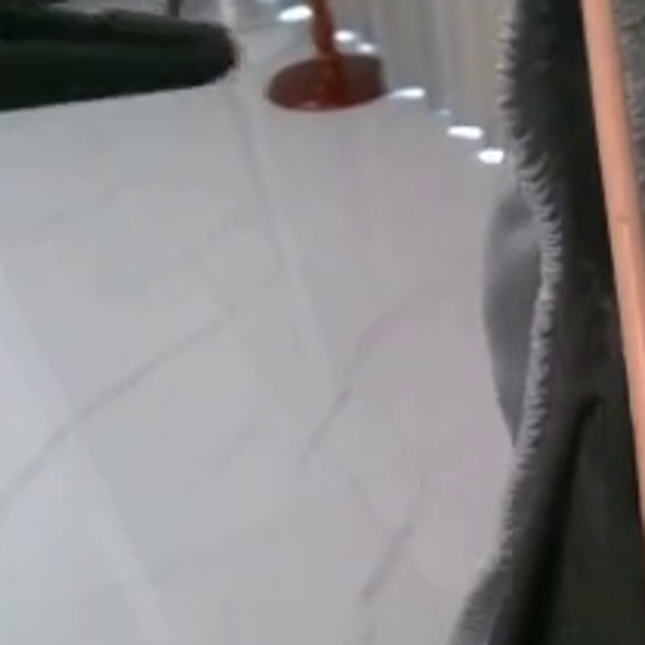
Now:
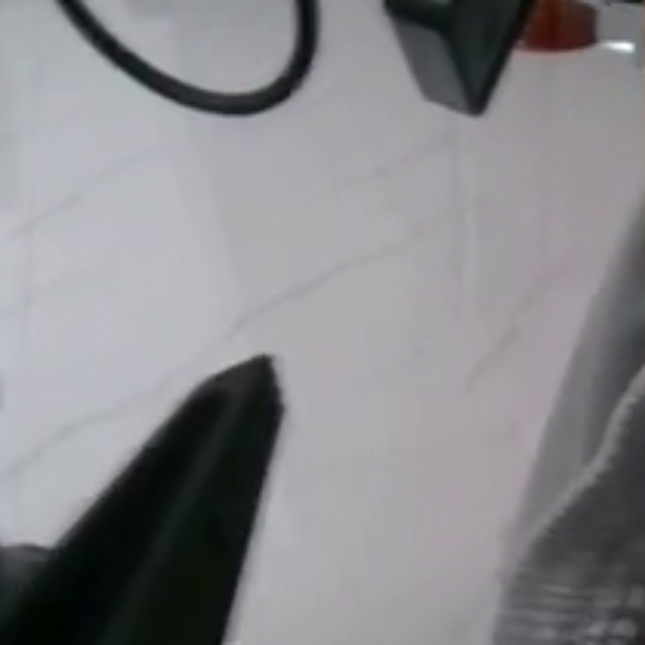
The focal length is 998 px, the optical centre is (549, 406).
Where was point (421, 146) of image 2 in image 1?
[227, 220]
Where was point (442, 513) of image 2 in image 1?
[304, 586]
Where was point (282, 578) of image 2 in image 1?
out of view
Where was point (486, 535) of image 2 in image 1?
[351, 599]
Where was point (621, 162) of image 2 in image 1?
[431, 203]
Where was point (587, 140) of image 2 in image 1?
[394, 187]
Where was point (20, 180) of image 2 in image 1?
out of view
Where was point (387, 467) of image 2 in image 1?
[239, 550]
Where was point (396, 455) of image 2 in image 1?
[247, 536]
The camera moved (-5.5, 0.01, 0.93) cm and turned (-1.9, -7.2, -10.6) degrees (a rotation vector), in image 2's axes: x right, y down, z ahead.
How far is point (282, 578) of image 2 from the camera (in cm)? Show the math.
Same point in image 1: out of view, so can't triangulate
Depth ~ 146.3 cm
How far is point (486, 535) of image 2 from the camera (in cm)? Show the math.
Same point in image 1: (351, 599)
Lens distortion: small
Without the rotation = (351, 599) rotated by (1.9, 7.2, 10.6) degrees = (451, 534)
Parallax in x = 451 - 486 = -35 px
Pixels from centre = 451 - 549 = -98 px
Depth = (focal length * move right - pixels from centre * move ahead) / parallax = (998 * (-5.5) - (-98) * 0.93) / (-35) = (-5489 - (-91.14)) / (-35) = -5397.86 / (-35) = 154.2 cm
